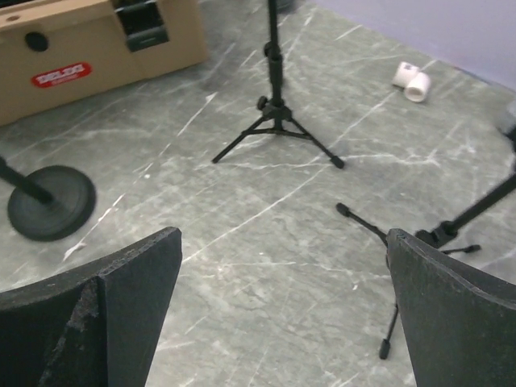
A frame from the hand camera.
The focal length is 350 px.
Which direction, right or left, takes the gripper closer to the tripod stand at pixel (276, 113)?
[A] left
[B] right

A

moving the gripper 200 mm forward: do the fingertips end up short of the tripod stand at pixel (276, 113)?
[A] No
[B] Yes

B

